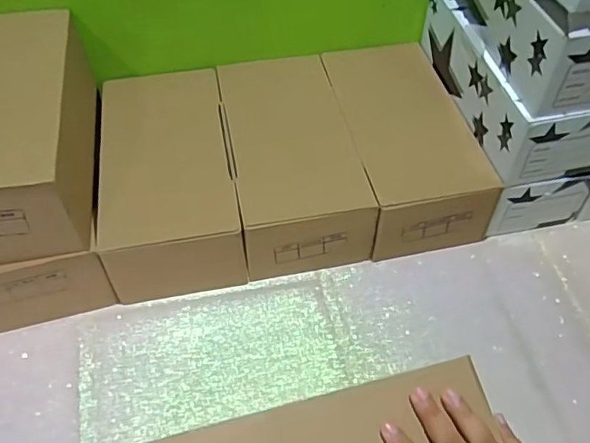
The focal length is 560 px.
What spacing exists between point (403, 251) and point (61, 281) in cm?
36.4

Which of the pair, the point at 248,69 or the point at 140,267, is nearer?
the point at 140,267

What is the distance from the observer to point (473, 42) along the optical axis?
60.1 centimetres

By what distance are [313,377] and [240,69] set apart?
396 millimetres

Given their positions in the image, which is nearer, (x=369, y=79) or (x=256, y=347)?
(x=256, y=347)

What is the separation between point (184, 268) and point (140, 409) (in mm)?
145

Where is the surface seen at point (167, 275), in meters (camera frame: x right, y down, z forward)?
(-0.135, 0.058, 0.593)

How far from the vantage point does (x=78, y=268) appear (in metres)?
0.55

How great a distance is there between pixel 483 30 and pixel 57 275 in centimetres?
50.8

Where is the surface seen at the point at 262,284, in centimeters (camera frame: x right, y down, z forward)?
(-3.6, 7.1, 63.0)

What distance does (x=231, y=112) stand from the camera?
665 millimetres

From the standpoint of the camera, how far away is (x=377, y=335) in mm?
586

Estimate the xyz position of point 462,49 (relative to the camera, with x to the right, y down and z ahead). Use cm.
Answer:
(19.1, -19.5, 62.9)

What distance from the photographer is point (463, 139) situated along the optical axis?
60.9cm

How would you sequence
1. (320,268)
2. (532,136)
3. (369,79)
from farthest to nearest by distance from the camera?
(369,79) → (320,268) → (532,136)

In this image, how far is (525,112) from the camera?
1.735ft

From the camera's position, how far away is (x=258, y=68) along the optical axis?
2.370 feet

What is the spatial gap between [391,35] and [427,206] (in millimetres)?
276

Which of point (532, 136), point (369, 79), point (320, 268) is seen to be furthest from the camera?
point (369, 79)

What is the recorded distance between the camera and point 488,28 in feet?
1.93

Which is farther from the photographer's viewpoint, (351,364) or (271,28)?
(271,28)

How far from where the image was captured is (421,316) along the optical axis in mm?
597

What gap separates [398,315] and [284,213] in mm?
165
